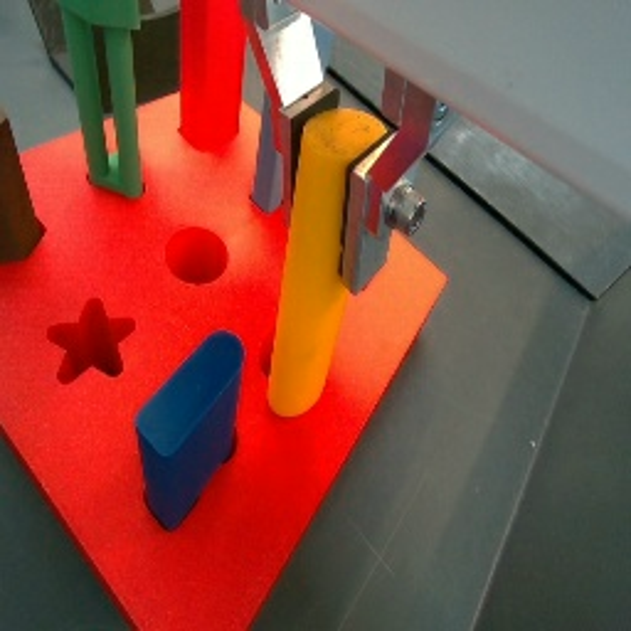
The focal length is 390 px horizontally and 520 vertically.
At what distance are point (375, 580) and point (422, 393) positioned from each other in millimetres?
106

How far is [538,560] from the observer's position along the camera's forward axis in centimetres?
20.6

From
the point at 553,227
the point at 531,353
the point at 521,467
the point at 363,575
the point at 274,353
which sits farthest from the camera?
the point at 553,227

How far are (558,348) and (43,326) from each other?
37.9 cm

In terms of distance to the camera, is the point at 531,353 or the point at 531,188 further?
the point at 531,188

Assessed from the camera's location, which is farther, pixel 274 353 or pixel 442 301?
pixel 442 301

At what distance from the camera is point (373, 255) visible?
129 mm

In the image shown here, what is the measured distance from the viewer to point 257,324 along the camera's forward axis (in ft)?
0.68

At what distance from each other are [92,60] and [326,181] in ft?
0.49

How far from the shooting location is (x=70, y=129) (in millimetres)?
327

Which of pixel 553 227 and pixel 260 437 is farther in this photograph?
pixel 553 227

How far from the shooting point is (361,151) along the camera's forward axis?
0.386 ft

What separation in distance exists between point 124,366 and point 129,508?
0.05 metres

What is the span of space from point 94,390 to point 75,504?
0.04 meters

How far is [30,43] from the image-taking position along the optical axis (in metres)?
0.38

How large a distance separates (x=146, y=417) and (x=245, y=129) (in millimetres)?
224

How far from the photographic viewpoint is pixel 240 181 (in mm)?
264

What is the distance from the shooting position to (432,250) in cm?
36.4

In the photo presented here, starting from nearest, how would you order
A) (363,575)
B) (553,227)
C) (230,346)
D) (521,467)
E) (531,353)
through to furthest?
(230,346) → (363,575) → (521,467) → (531,353) → (553,227)

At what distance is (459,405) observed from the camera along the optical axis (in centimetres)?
27.9

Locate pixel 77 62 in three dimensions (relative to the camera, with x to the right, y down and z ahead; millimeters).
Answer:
(-113, -94, 187)

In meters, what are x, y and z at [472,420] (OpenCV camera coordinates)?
(0.117, 0.055, 0.274)

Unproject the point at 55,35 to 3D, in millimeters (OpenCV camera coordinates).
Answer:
(-242, -203, 366)
